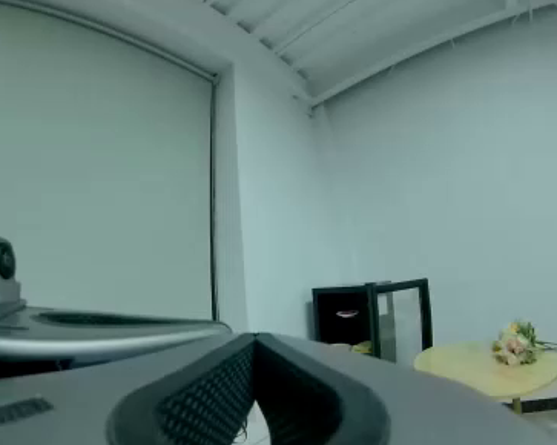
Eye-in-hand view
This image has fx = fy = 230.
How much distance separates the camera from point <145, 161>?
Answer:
108.1 cm
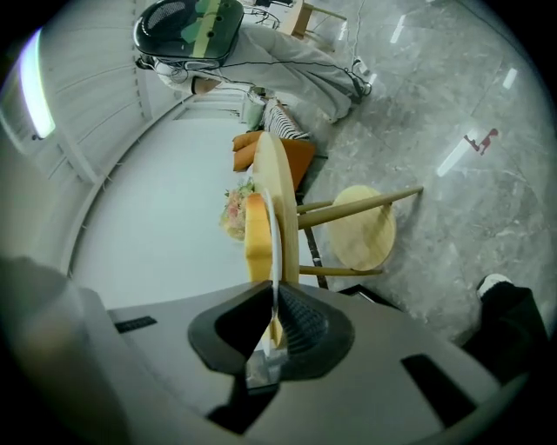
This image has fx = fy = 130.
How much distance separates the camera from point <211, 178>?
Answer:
144.6 cm
